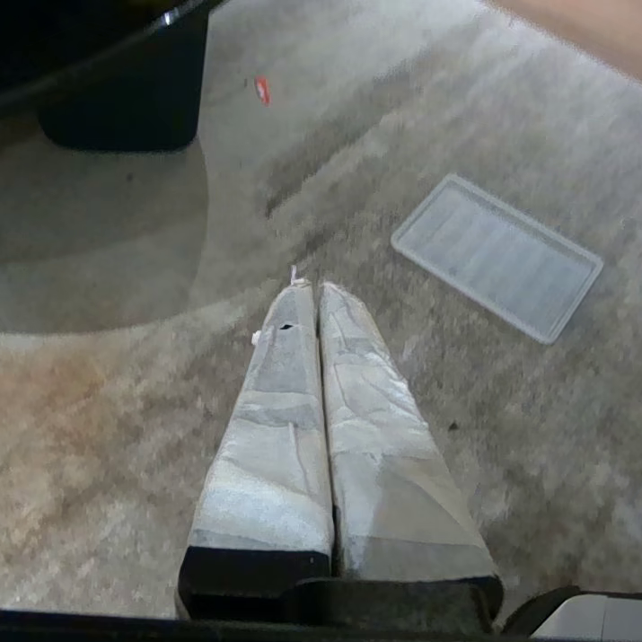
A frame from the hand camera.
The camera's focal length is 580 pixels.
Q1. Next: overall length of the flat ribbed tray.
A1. 10.9 in.

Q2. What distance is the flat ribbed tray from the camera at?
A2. 34.1 in.

